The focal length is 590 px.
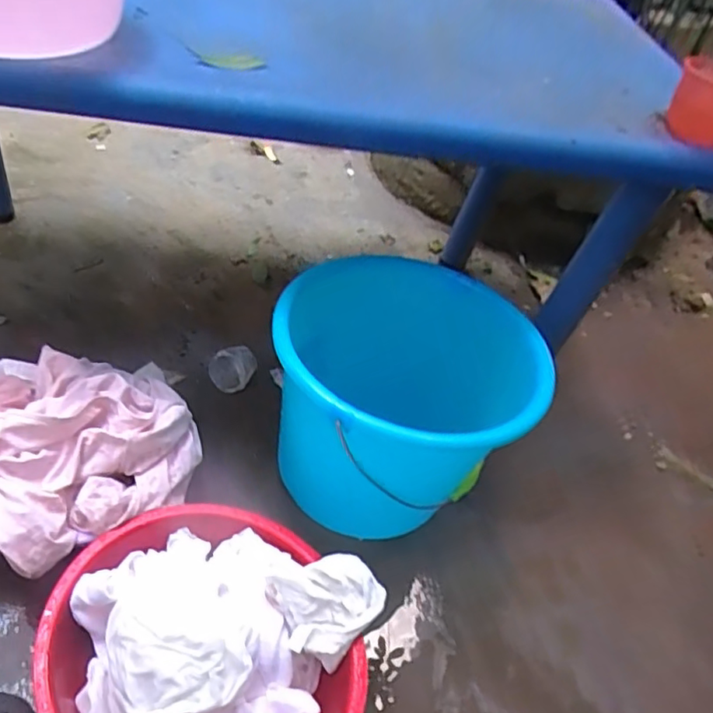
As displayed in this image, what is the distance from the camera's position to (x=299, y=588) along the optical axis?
610 mm

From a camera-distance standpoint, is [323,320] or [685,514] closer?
[323,320]

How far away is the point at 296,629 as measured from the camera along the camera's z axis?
0.602m

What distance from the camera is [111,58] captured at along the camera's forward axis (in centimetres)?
64.7

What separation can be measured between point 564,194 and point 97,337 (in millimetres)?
965

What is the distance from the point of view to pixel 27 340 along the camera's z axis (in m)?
0.950

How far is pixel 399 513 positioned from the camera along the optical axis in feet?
2.724

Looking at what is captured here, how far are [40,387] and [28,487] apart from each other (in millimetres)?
187

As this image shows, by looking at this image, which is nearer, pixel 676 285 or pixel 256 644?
pixel 256 644

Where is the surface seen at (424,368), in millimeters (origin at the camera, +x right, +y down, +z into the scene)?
(85, 24, 888)

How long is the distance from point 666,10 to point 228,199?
2.876 ft

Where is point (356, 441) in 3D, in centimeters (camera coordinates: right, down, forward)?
(-0.6, 9.6, 65.4)

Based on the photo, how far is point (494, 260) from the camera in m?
1.423

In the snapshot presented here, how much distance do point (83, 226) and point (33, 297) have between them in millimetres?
248

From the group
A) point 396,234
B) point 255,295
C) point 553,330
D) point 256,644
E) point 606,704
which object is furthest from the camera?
point 396,234

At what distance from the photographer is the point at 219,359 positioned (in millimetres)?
971

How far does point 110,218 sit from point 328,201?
498mm

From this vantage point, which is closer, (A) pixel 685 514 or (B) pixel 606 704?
(B) pixel 606 704

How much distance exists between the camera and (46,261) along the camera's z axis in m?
1.085

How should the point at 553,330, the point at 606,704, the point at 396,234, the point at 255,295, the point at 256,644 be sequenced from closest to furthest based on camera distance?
the point at 256,644 → the point at 606,704 → the point at 553,330 → the point at 255,295 → the point at 396,234

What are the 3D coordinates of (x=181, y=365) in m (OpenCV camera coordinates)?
(-0.305, 0.017, 0.975)

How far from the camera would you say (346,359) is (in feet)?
2.833

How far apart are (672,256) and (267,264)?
0.923 meters
